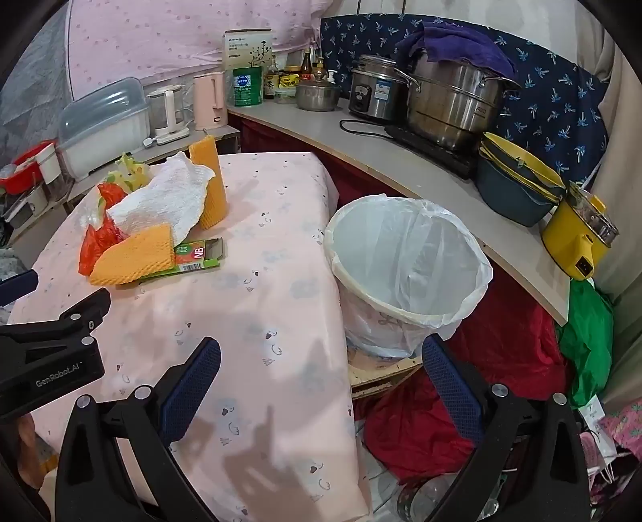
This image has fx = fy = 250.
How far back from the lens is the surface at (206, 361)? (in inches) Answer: 3.6in
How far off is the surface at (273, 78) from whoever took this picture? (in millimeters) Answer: 919mm
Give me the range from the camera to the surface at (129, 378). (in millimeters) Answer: 189mm
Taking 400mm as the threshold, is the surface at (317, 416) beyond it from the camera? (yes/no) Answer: no
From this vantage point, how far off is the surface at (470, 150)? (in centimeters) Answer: 53.8cm
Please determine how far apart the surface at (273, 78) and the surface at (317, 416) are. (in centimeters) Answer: 130.0cm
